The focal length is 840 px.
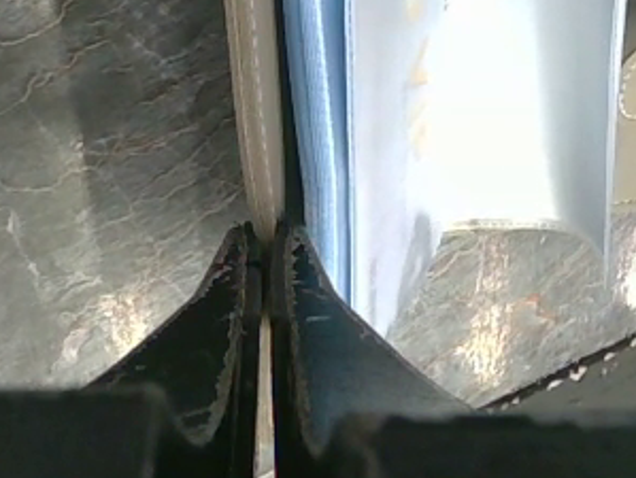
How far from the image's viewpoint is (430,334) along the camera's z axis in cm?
26.1

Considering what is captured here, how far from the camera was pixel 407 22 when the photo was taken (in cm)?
14.7

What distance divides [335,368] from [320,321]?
0.58 inches

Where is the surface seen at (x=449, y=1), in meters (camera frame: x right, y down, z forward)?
(0.027, -0.049, 0.170)

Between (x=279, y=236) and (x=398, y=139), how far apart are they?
0.033 m

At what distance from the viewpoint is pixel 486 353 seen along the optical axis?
0.928ft

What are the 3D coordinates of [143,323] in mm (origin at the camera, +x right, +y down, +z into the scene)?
(-41, 20, 198)

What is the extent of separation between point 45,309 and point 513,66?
115mm

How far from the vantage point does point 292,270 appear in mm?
122

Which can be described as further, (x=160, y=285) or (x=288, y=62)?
(x=160, y=285)

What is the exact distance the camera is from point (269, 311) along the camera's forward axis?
112mm

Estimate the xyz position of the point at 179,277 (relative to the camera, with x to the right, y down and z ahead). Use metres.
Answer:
(-0.033, 0.009, 0.197)

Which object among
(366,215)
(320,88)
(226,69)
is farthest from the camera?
(226,69)

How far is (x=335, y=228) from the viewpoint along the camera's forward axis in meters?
0.141

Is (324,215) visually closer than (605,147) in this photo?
Yes

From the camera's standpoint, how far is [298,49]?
12.4cm

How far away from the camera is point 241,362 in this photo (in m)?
0.091

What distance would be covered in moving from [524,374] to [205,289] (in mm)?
211

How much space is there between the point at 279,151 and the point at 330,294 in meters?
0.031

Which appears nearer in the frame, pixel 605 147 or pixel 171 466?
pixel 171 466

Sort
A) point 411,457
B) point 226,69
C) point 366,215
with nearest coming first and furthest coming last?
1. point 411,457
2. point 366,215
3. point 226,69

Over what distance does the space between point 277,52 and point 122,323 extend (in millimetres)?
93

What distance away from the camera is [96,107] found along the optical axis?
0.164 metres
